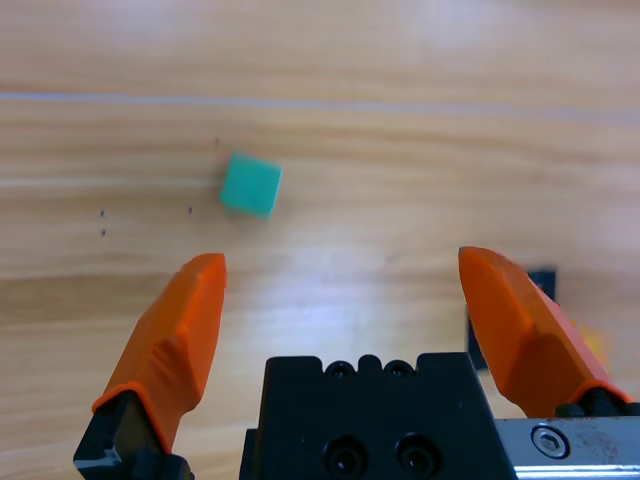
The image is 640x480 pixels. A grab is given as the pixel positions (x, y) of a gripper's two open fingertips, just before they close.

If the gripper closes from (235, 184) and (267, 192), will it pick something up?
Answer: No

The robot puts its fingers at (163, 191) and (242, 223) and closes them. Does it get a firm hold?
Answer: No

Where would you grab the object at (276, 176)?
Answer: [[214, 178], [286, 198]]

